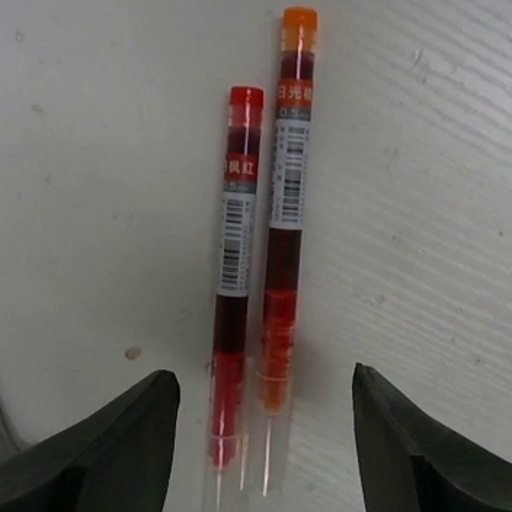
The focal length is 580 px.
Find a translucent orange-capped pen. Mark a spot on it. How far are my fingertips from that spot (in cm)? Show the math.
Where the fingertips would meet: at (264, 381), depth: about 14.9 cm
Translucent orange-capped pen: at (300, 22), depth: about 15.1 cm
Forward = object depth - fingertip depth = 15.1 - 14.9 = 0.2 cm
Right of the fingertips: about 0.9 cm
Down from the fingertips: about -9.4 cm
Straight-line distance = sqrt(forward^2 + right^2 + down^2) = sqrt(0.2^2 + 0.9^2 + (-9.4)^2) = 9.4 cm
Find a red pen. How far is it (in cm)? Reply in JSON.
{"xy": [226, 498], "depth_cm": 19.0}
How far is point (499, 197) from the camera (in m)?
0.161
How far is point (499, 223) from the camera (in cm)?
16.3
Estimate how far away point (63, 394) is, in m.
0.187
